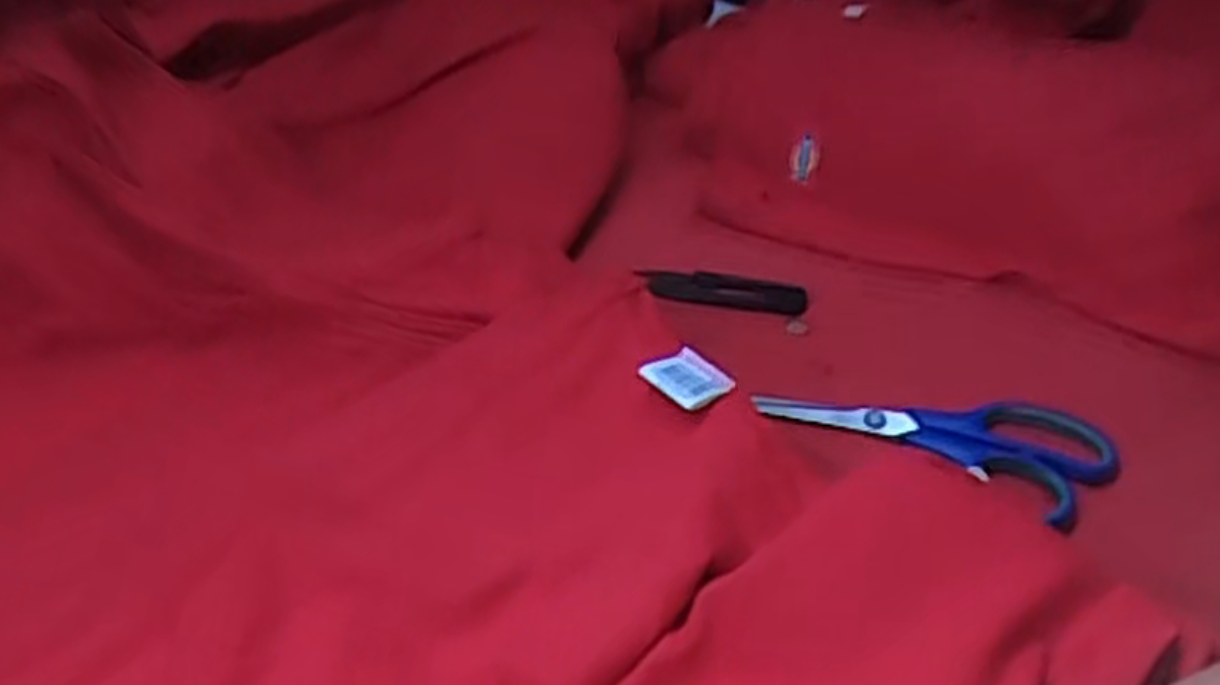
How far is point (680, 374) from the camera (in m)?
0.520
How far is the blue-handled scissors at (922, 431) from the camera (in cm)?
56.5
